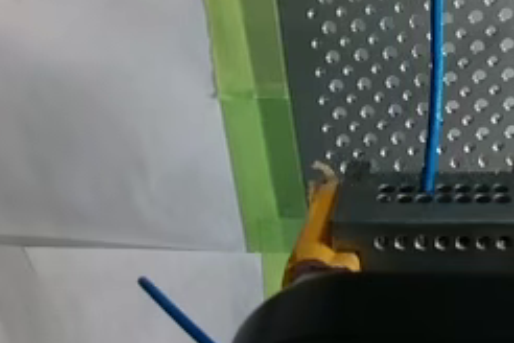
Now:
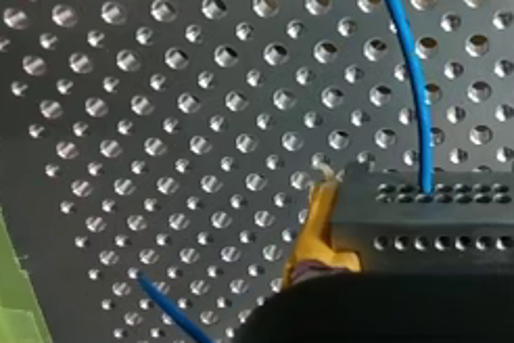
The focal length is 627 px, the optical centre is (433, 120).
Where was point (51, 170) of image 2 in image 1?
out of view
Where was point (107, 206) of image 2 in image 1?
out of view
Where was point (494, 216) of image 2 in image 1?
moved
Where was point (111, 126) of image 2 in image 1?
out of view
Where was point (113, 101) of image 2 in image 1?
out of view
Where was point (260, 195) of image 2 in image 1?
out of view
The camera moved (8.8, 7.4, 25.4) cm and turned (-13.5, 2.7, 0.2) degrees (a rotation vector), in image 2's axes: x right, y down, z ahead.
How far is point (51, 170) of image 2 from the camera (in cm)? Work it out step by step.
Match in image 1: out of view, so can't triangulate
Estimated depth ~ 28.5 cm
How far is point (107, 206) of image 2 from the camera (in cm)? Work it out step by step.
Match in image 1: out of view, so can't triangulate
Estimated depth ~ 29.3 cm
